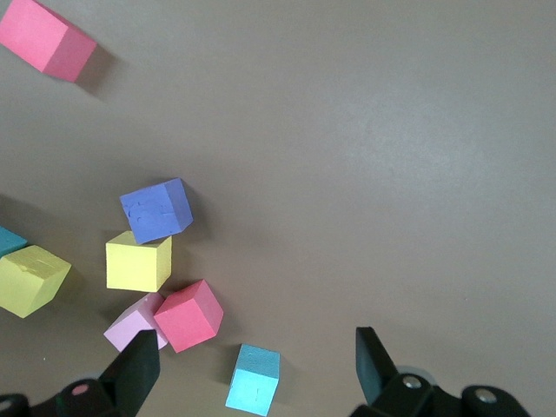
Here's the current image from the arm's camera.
[request] Given a 200 millimeters finger opening, is the purple block @ <157, 210> too wide? Reply YES or NO.
[reply] NO.
[request] Is the pink block @ <189, 316> less broad than 100 millimeters? Reply YES or NO.
[reply] YES.
[request] With the wrist camera held in place, toward which side should the purple block @ <157, 210> be moved to centre it horizontally in the image?
[reply] Right.
[request] Which way must the pink block @ <189, 316> move to be centred horizontally in the photo, right or left?
[reply] Right.
[request] To put the pink block @ <189, 316> at the purple block @ <157, 210>, which way in the frame must it move? Answer with up or down.
[reply] Up.
